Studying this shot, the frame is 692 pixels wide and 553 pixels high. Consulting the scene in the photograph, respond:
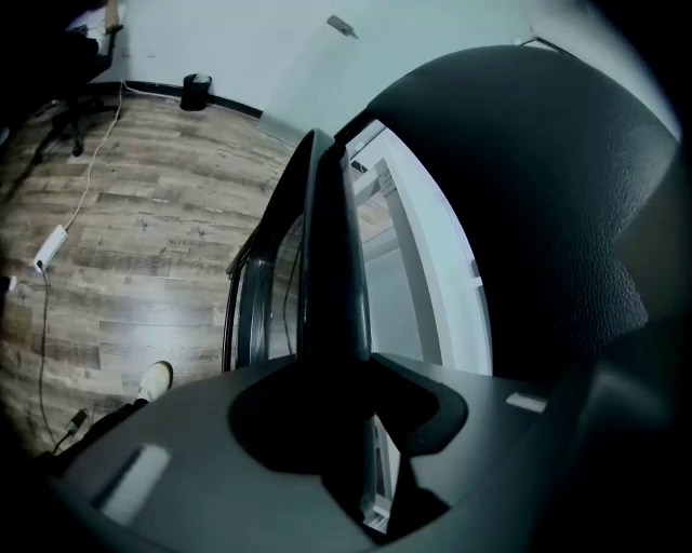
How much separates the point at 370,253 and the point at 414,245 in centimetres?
77.3

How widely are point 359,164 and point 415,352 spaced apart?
2.064 metres

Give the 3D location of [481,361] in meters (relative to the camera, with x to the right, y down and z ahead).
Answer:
(0.471, 0.299, 0.423)

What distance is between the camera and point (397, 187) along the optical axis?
1.077ft

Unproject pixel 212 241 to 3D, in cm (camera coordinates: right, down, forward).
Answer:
(-64.8, -16.3, 66.6)

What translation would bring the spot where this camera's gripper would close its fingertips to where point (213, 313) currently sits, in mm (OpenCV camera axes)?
(-583, 121, 486)

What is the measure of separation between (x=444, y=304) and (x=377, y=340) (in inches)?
36.18

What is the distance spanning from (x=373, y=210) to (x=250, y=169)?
1340 mm

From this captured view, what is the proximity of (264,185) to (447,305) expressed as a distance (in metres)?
1.190

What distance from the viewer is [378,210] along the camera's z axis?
6.276ft

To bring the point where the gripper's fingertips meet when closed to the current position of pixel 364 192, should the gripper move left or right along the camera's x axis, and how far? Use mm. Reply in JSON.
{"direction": "right", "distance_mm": 54}

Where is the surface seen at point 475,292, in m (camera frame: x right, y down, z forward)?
(0.557, 0.076, 0.586)

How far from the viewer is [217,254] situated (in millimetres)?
672

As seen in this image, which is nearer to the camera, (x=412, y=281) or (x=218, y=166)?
(x=412, y=281)

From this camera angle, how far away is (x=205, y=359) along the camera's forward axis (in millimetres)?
515

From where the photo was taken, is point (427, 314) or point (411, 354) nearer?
point (427, 314)

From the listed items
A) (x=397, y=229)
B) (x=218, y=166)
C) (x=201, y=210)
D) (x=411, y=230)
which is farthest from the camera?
(x=218, y=166)

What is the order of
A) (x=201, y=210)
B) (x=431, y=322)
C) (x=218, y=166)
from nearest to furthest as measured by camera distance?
(x=431, y=322) → (x=201, y=210) → (x=218, y=166)

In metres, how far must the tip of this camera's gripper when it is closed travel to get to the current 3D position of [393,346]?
0.999

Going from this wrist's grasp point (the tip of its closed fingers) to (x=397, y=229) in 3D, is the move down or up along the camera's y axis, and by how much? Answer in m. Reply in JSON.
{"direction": "up", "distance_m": 0.156}

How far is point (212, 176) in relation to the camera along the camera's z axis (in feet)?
2.350

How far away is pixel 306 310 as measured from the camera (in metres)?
0.082

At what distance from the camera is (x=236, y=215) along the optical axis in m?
0.779

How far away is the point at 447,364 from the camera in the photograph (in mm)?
230

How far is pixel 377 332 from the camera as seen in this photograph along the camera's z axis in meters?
1.073

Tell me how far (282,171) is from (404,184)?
1.146 meters

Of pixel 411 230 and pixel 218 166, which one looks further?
pixel 218 166
